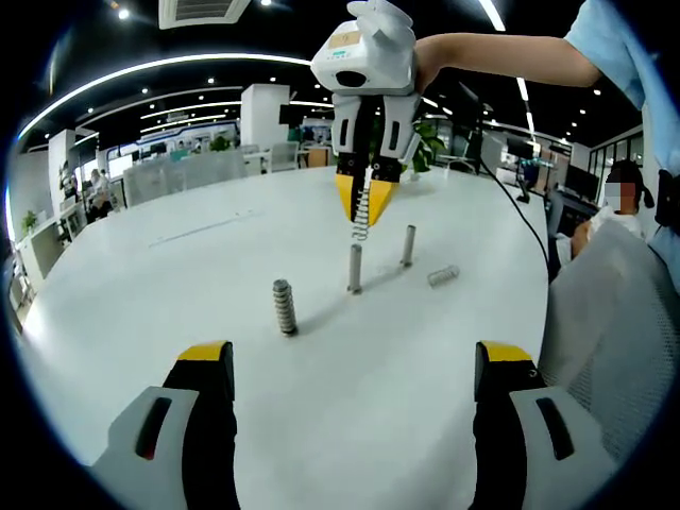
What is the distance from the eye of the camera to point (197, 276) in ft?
0.852

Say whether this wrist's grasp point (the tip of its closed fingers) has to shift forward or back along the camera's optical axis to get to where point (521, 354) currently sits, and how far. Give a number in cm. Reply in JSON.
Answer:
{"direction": "back", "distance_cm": 4.2}

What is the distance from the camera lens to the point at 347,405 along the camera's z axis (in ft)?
0.436

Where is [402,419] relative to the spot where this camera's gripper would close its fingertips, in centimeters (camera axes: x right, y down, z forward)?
(3.4, 6.2, 0.5)

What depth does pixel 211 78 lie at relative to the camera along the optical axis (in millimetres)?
3100

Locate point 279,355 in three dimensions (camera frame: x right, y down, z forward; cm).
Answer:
(-5.9, 9.2, 17.0)

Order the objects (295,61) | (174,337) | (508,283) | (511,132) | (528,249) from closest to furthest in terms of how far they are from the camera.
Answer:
1. (174,337)
2. (508,283)
3. (528,249)
4. (295,61)
5. (511,132)

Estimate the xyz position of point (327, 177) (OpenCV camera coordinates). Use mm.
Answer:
(-91, -299, 928)

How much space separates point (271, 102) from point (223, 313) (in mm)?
5617

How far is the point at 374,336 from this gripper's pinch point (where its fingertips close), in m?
0.086

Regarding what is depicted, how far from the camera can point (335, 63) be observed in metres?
0.115

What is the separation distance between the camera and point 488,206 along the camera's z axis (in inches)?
26.17

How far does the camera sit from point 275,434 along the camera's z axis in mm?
106

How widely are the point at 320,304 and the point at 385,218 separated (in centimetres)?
30.2

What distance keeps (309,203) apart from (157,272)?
0.402 m

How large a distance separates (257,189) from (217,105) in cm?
627.0

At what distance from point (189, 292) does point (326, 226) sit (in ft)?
0.902

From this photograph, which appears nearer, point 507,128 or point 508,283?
point 508,283

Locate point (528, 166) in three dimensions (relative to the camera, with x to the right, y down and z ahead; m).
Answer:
(4.226, -1.920, 3.785)

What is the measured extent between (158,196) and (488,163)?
6166mm

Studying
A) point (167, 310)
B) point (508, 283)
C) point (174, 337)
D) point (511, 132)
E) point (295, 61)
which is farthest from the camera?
point (511, 132)

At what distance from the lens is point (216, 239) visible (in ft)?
1.196

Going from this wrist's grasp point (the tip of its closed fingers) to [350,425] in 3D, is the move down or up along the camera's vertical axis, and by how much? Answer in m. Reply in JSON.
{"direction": "down", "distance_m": 0.062}

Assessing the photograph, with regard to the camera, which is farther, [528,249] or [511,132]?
[511,132]

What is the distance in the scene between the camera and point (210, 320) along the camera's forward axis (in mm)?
195

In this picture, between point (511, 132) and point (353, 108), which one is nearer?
point (353, 108)

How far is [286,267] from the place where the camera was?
29.7 cm
